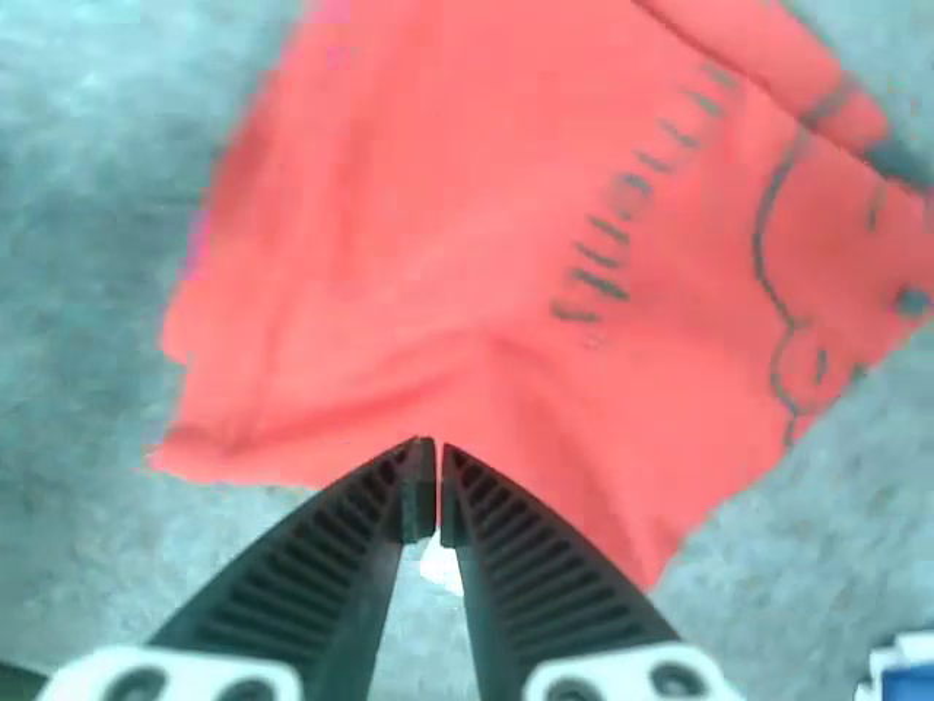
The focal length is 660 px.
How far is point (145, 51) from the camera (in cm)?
16.4
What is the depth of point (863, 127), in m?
0.170
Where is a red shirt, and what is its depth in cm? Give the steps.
Location: (438, 249)
Edges: (215, 176), (899, 340)
Span in pixels = sqrt((899 - 215)**2 + (340 - 176)**2) = 703 px
Real span ~ 19.9 cm
Distance from the camera = focal length * real span / span in pixels = 660 * 19.9 / 703 = 18.7 cm
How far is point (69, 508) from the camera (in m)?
0.222
